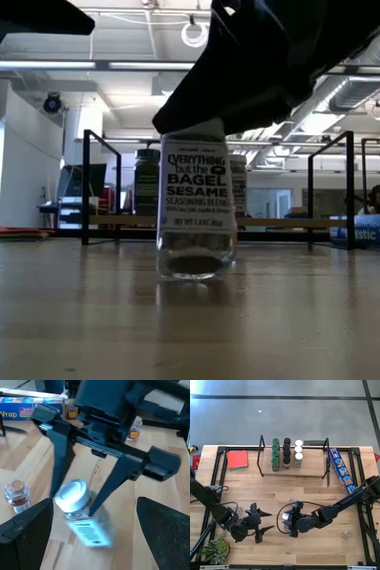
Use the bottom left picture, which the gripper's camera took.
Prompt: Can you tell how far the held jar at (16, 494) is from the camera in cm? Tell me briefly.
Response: The range from the camera to the held jar at (16, 494) is 26.9 centimetres.

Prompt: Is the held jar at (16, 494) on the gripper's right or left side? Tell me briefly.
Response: To center on the held jar at (16, 494), the arm must translate left.

